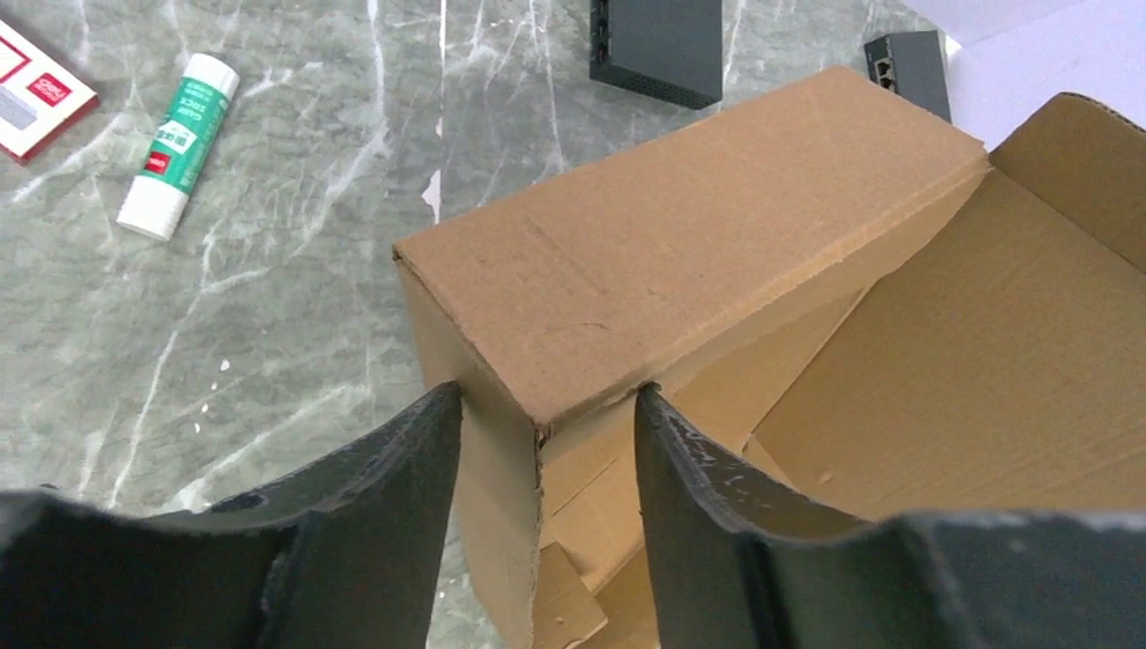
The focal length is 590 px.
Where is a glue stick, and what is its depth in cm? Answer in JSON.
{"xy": [149, 212], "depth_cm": 23.9}
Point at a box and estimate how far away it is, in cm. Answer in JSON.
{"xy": [679, 269], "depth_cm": 14.4}
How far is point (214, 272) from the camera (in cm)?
26.6
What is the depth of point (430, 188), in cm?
32.3
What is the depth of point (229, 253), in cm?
26.9
